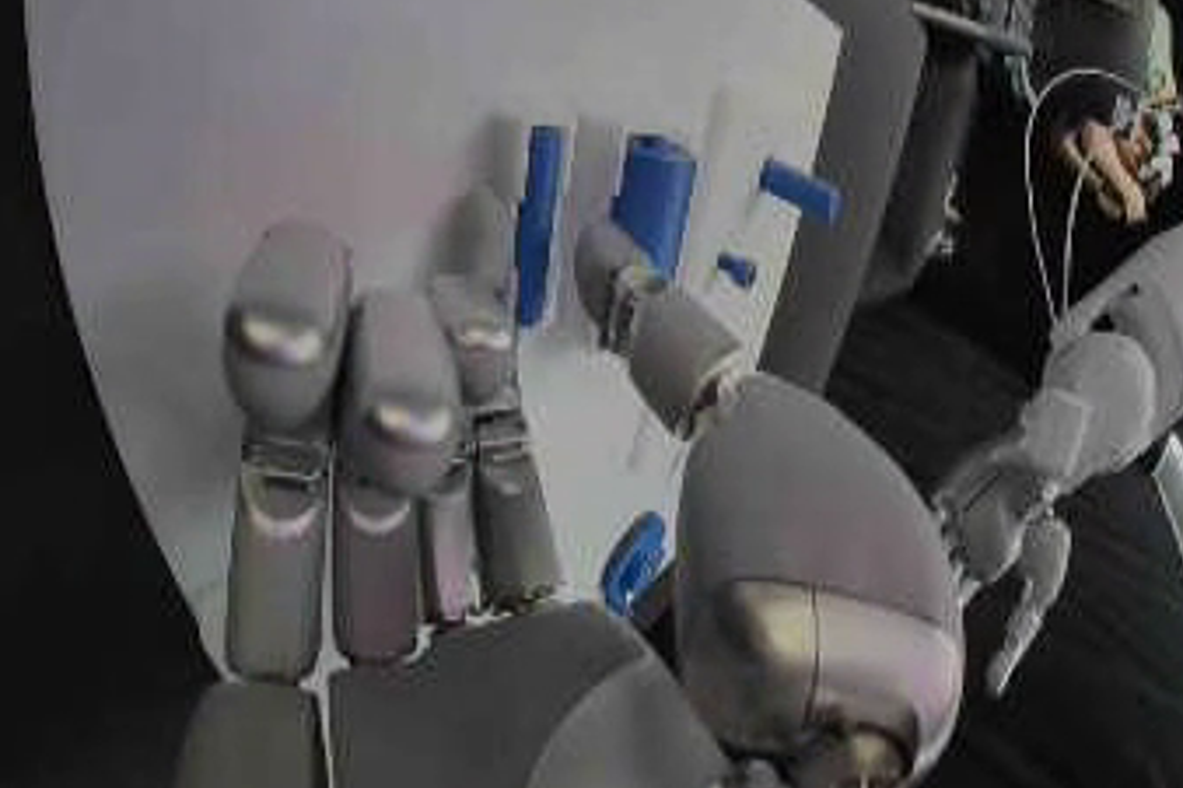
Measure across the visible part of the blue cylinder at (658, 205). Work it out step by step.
Actual size ~ 2.3 cm
Edges: (618, 197), (687, 212)
Apparent size = sqrt((687 - 618)**2 + (212 - 197)**2) = 71 px
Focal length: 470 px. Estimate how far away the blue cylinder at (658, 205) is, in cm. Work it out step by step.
Distance from the camera = focal length * actual size / apparent size = 470 * 2.3 / 71 = 15.2 cm
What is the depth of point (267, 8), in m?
0.077
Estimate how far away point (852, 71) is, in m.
0.312
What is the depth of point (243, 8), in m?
0.074
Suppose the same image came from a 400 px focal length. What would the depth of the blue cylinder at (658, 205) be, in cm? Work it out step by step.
Distance from the camera = focal length * actual size / apparent size = 400 * 2.3 / 71 = 13.0 cm
